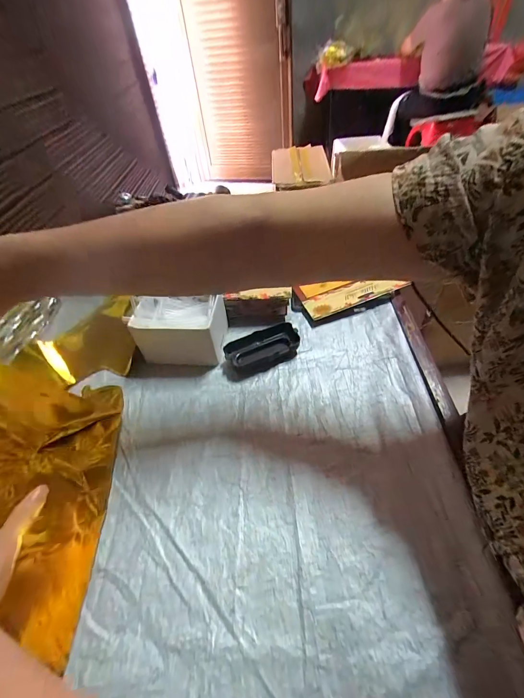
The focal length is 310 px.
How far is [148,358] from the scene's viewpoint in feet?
1.551

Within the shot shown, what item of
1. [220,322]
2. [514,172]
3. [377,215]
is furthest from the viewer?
[220,322]

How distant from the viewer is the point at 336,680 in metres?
0.243

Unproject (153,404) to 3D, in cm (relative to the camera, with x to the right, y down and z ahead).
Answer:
(-15.0, 7.7, 42.9)

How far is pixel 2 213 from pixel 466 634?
1168 millimetres

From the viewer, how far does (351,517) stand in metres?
0.320

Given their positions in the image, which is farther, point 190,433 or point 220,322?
point 220,322

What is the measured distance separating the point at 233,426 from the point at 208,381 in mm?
82

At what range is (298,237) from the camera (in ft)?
0.848

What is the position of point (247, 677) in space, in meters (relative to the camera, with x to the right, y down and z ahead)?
(-0.011, 0.265, 0.250)

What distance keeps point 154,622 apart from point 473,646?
26.6 cm

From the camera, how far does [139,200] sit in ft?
3.141

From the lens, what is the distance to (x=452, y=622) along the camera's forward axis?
0.840 ft

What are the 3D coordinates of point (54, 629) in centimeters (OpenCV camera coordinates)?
(-19.4, 26.2, 29.1)

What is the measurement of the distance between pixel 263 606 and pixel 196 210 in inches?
13.78

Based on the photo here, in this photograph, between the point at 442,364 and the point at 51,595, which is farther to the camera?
the point at 442,364

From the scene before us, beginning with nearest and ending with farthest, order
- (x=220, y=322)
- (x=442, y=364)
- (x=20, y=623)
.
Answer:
(x=20, y=623)
(x=220, y=322)
(x=442, y=364)

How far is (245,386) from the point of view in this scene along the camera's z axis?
17.27 inches

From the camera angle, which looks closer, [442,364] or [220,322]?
[220,322]

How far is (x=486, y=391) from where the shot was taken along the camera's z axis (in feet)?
0.758

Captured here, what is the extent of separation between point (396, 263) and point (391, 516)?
9.94 inches

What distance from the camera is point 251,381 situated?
0.443 meters

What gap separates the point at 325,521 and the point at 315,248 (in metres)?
0.269
